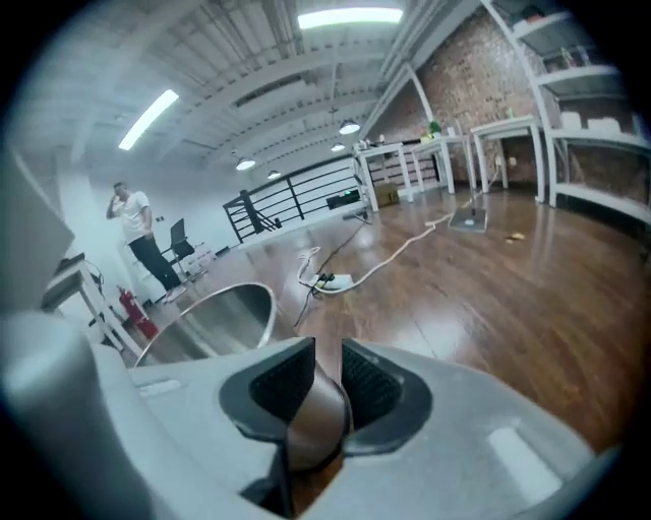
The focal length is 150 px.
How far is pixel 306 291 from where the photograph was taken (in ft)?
2.263

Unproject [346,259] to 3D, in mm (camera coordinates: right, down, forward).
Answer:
(108, -9, 867)

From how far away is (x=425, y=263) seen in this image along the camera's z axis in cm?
58.3

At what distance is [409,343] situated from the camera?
1.064 feet

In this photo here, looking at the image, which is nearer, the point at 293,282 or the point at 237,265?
the point at 293,282

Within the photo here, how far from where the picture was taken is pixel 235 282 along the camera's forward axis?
1.144 meters

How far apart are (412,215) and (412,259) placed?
2.613ft

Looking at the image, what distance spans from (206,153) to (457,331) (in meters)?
5.799

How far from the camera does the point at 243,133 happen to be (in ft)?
10.301

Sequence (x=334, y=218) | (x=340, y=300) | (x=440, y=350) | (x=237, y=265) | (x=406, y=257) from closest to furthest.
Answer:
(x=440, y=350)
(x=340, y=300)
(x=406, y=257)
(x=237, y=265)
(x=334, y=218)

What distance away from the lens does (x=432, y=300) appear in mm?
413

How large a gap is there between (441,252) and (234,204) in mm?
3487

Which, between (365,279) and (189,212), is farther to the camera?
(189,212)

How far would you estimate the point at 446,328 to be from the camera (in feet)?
1.034

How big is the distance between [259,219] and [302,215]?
159.2 centimetres

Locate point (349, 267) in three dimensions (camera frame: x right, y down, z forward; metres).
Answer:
(0.111, 0.033, 0.771)

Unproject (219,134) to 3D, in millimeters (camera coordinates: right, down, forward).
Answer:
(-2715, -3183, 2688)

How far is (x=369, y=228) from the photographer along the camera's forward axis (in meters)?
1.273

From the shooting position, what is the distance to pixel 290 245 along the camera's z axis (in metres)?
1.651

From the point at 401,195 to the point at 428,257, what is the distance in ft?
7.821

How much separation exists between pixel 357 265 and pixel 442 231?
58.0 cm

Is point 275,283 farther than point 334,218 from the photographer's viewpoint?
No

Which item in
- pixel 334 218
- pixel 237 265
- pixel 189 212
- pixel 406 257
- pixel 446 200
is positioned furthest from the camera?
pixel 189 212
